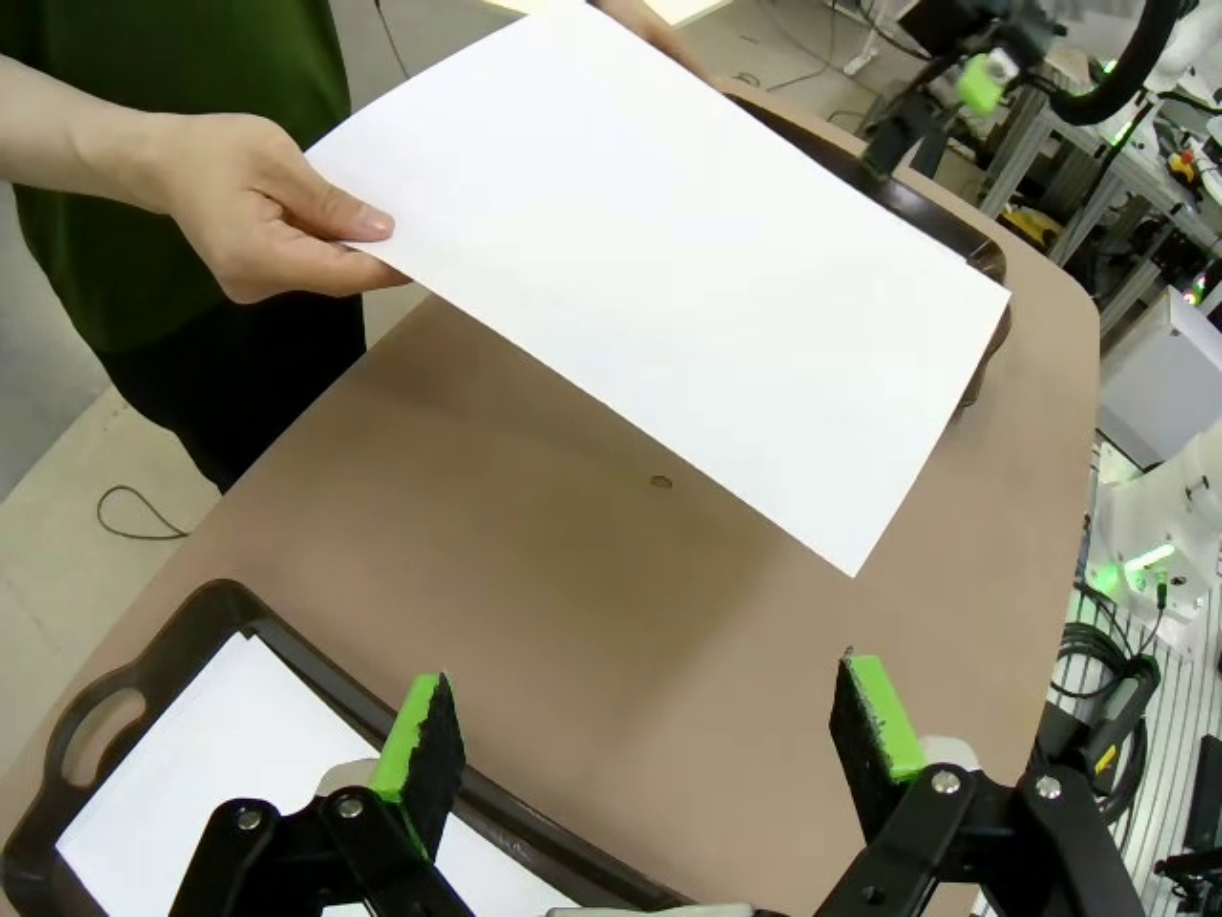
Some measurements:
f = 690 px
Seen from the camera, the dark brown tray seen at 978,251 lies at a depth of 679 millimeters.
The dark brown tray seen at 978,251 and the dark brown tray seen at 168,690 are 855 millimeters apart.
